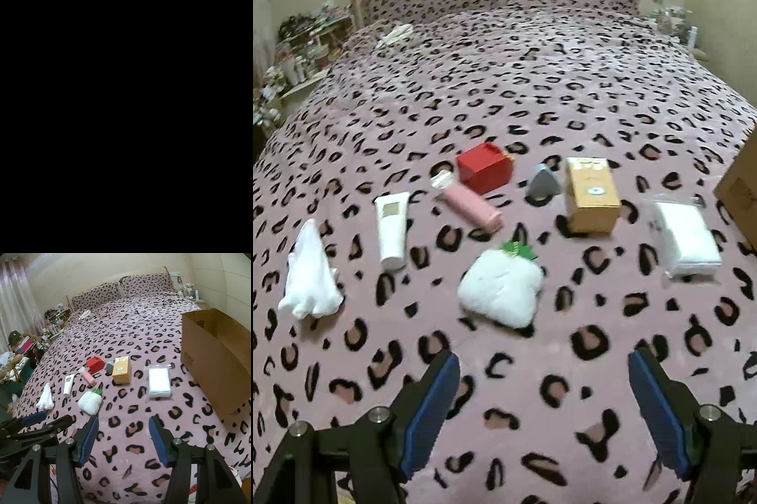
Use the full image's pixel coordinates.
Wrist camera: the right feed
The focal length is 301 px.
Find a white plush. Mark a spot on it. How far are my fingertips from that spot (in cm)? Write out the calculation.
Where the fingertips would meet: at (544, 352), depth ~ 13.1 cm
White plush: at (501, 284), depth ~ 26.5 cm
Forward = object depth - fingertip depth = 26.5 - 13.1 = 13.4 cm
Right of the fingertips ~ -3.8 cm
Down from the fingertips ~ -2.6 cm
Straight-line distance = sqrt(forward**2 + right**2 + down**2) = sqrt(13.4**2 + (-3.8)**2 + (-2.6)**2) = 14.2 cm
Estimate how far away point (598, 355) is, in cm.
26.9
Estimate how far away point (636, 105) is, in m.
0.482
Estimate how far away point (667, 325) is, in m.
0.281
